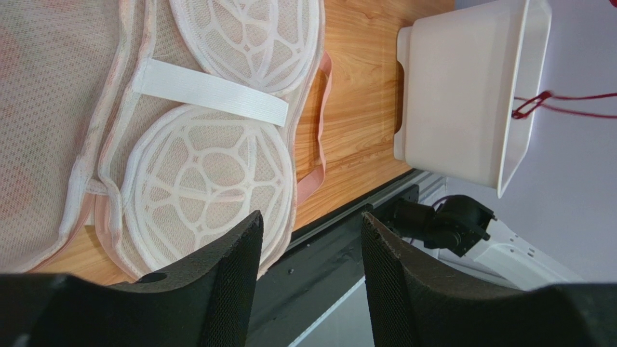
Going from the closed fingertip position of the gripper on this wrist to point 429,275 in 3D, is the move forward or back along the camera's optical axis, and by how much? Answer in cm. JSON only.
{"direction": "back", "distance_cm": 7.4}

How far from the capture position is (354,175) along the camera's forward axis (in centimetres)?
44.9

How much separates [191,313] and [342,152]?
0.36 m

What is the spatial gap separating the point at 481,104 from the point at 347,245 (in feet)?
0.87

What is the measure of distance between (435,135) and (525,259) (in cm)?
21.8

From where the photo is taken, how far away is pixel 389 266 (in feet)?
0.30

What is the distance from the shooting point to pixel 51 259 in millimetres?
189

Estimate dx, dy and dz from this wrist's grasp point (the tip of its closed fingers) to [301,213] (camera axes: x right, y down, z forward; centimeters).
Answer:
(-1.3, 2.4, 22.3)

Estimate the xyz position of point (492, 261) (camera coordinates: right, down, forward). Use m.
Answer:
(0.264, 0.124, 0.454)

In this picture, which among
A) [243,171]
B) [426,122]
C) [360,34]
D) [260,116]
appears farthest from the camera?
[426,122]

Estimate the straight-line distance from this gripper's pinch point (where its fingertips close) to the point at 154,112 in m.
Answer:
0.14

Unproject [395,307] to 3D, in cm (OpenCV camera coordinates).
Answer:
(2.2, 3.5, 8.3)

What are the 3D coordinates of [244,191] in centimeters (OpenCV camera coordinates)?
(-6.3, 1.3, 28.8)

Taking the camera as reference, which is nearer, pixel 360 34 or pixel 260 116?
pixel 260 116

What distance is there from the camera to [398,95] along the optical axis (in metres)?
0.52

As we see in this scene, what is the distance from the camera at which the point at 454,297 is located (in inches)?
1.98

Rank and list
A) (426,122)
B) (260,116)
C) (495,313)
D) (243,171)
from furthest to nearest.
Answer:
(426,122), (243,171), (260,116), (495,313)

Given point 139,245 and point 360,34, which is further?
point 360,34

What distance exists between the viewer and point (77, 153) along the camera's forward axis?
0.19 meters

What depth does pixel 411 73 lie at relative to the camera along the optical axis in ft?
1.55

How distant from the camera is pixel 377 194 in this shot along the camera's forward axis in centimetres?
51.8

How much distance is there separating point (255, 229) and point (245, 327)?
0.04 m

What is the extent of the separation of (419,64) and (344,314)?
0.40m

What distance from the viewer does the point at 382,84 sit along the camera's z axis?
18.38 inches

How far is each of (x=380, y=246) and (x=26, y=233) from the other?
0.660 feet

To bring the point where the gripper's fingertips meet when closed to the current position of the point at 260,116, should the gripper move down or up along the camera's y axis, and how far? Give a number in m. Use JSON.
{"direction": "up", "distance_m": 0.069}

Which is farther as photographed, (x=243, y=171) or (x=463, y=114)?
(x=463, y=114)
